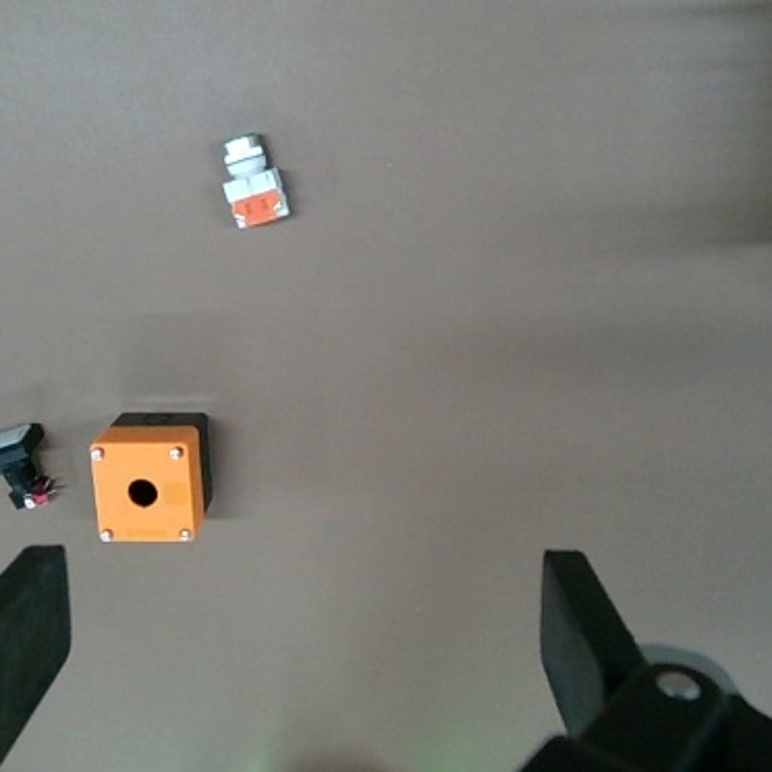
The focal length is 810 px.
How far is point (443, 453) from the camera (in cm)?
62.8
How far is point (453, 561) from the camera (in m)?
0.648
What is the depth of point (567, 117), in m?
0.571
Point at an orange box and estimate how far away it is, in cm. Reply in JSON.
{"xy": [152, 457], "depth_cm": 57.4}
